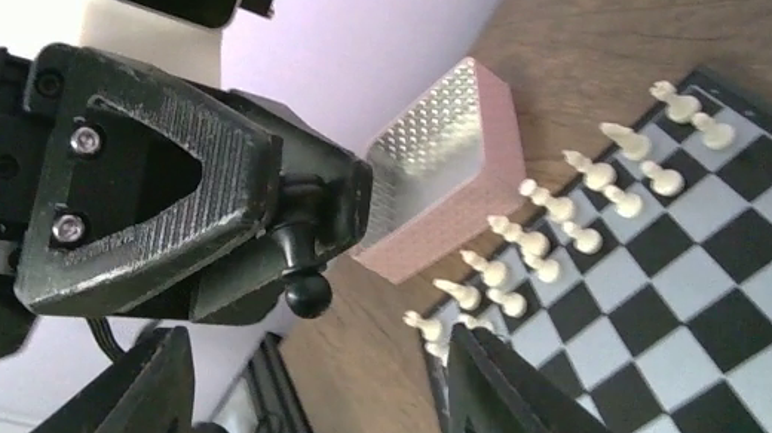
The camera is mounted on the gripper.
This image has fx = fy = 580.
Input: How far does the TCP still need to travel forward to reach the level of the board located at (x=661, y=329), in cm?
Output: About 16.2 centimeters.
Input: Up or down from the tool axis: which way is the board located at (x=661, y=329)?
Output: The gripper should go down.
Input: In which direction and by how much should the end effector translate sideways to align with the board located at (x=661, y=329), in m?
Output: Probably 0.179 meters right.
